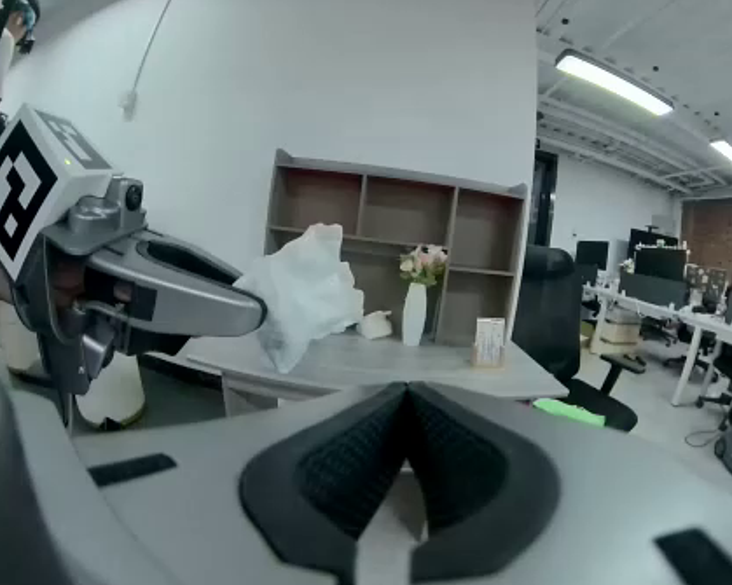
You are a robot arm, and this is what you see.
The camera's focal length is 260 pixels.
The depth at pixel <346, 367> is 0.702 m.
The depth at pixel <596, 187> is 3.138 m.
Pixel <633, 302> has a depth from the camera of 1.857 m.
